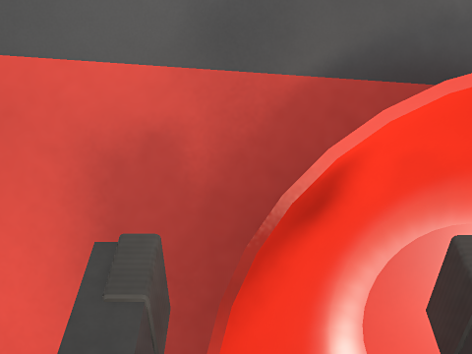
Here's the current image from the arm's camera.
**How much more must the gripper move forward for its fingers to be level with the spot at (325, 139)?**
63 millimeters forward.

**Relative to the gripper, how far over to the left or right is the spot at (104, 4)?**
That's 57 millimeters left.

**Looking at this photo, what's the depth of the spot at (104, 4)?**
Close to 160 millimeters.

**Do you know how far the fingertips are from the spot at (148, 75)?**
That's about 86 millimeters.

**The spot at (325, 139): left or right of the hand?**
Right!

